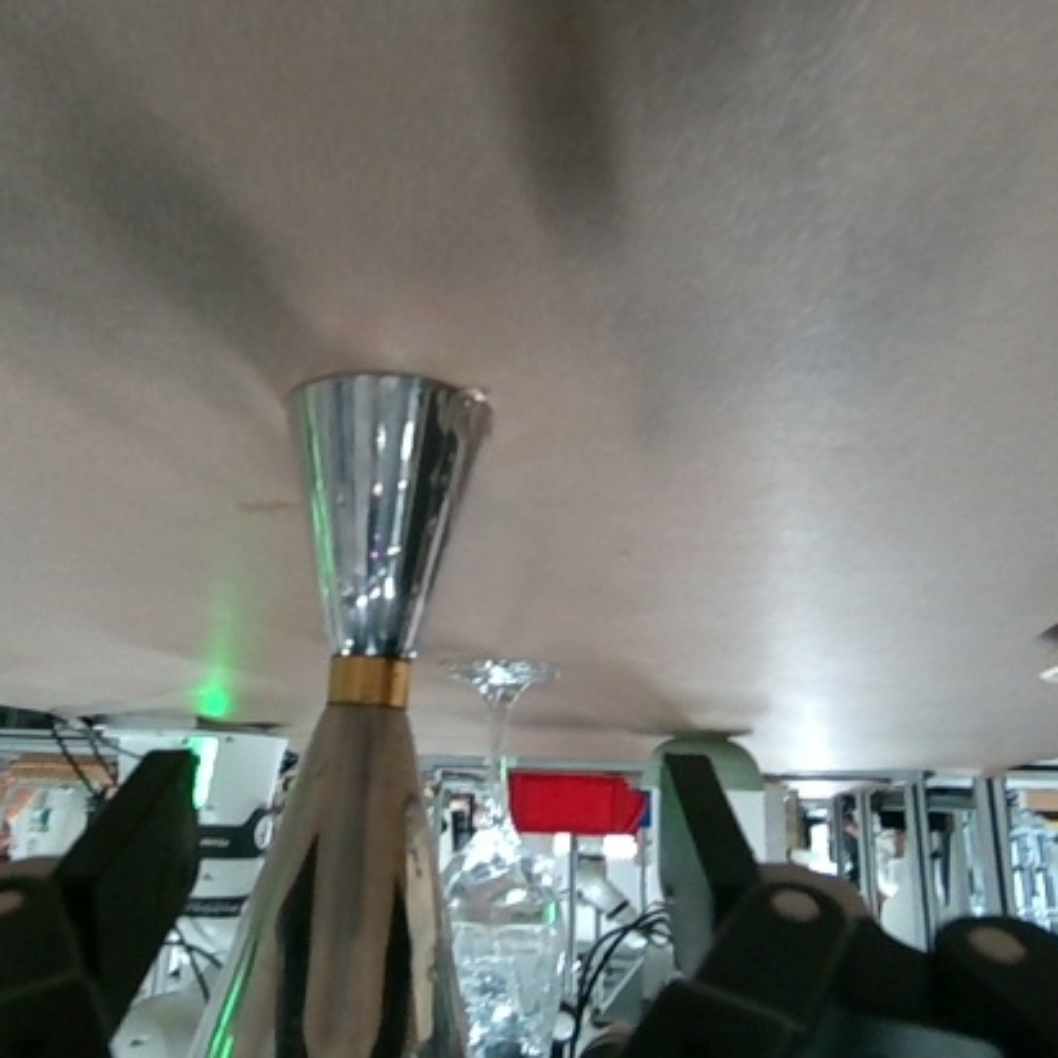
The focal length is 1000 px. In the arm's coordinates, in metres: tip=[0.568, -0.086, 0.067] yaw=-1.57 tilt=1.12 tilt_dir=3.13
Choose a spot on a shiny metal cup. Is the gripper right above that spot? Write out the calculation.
Shiny metal cup: at (340, 969)
Going straight down, the gripper lands at: (425, 828)
Gap right in the image ≈ -0.012 m
Gap up in the image ≈ 0.010 m (measured parallel to the ground, though from here the point appears below the landing spot)
Image right, in the arm's axes = (cos(yaw), sin(yaw)) = (cos(-1.57), sin(-1.57)) = (0.001, -1.000)
Image up, in the arm's axes = (-sin(yaw), cos(yaw)) = (1.000, 0.001)
Move = gap right × image right + gap up × image up = -0.012 × (0.001, -1.000) + 0.010 × (1.000, 0.001) = (0.010, 0.012) m
Target = tip + move = (0.568, -0.086) + (0.010, 0.012) = (0.578, -0.074) m
Length of the move = √(0.010² + 0.012²) = 0.016 m
Lined up (within 0.02 m)? 0.016 < 0.02, so yes
